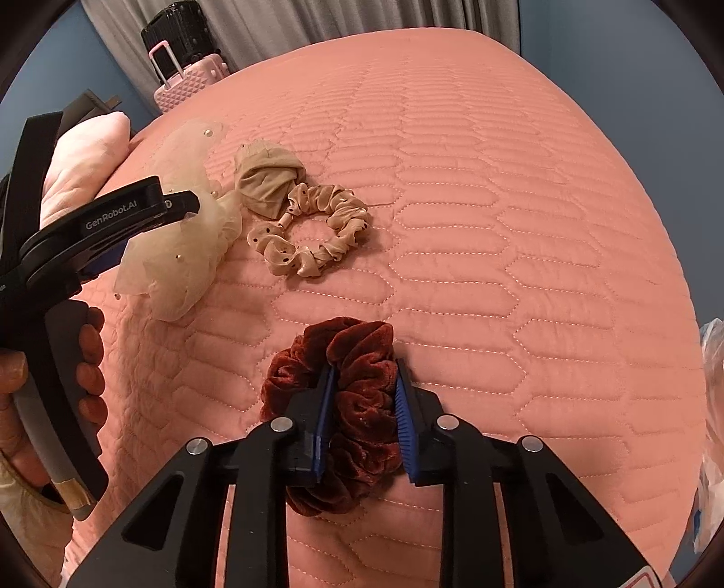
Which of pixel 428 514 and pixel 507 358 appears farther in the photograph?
pixel 507 358

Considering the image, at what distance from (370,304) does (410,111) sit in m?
0.214

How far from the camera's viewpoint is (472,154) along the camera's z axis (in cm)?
17.7

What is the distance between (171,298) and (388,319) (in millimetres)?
138

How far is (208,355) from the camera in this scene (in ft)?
0.480

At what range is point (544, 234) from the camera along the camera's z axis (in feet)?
0.438

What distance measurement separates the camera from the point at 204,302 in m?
0.165

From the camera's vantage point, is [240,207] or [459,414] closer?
[459,414]

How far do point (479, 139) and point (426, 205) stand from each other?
0.095 m

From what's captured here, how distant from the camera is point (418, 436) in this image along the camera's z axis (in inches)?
2.91

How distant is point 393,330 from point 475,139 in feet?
0.577

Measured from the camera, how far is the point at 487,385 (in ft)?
0.351

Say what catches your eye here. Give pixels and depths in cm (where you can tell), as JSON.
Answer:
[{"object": "beige dotted scrunchie", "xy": [312, 240]}, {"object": "coral quilted bed", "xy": [498, 204], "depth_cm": 15.0}, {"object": "dark red velvet scrunchie", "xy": [362, 358], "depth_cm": 11.1}]

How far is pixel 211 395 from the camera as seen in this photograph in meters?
0.135

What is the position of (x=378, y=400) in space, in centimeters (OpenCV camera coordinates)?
(0.6, 3.7, 10.2)

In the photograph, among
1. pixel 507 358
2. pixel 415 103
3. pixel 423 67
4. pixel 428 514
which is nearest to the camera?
pixel 428 514

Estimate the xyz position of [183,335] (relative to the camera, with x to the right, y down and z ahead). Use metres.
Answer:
(-0.120, 0.022, 0.159)

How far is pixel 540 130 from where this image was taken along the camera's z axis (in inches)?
7.13
